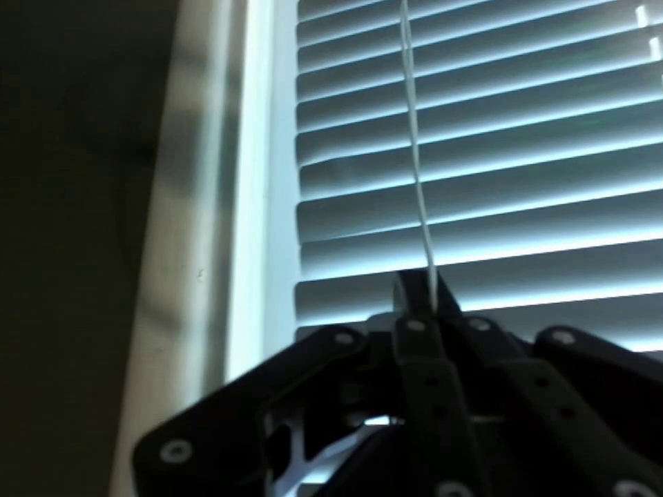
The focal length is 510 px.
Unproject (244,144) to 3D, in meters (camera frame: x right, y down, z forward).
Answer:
(-0.051, -0.061, 0.296)

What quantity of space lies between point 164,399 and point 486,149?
0.200 metres

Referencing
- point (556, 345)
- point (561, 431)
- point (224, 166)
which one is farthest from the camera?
point (224, 166)

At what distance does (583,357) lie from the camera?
0.371ft

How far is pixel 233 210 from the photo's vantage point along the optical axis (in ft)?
0.892

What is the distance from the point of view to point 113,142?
0.341m

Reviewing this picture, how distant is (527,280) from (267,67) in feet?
0.692

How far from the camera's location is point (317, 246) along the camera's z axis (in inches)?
10.66

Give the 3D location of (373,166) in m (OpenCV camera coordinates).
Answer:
(0.023, -0.046, 0.282)

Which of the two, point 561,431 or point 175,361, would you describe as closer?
point 561,431

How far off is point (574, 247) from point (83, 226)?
0.282 meters

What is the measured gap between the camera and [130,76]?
1.191ft

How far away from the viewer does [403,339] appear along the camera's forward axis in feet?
0.395

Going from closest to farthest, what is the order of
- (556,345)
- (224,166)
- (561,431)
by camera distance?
1. (561,431)
2. (556,345)
3. (224,166)

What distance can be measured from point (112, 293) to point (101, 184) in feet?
0.266

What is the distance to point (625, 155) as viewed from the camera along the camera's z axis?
24.0 cm

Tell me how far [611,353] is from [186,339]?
182mm

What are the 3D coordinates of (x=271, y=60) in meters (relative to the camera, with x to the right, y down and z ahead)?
(-0.040, -0.125, 0.335)

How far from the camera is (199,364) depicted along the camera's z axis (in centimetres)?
23.6

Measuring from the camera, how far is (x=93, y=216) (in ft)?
1.050

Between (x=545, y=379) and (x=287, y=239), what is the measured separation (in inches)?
7.59

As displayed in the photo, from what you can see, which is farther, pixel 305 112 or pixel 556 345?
pixel 305 112

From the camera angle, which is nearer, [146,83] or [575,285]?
[575,285]
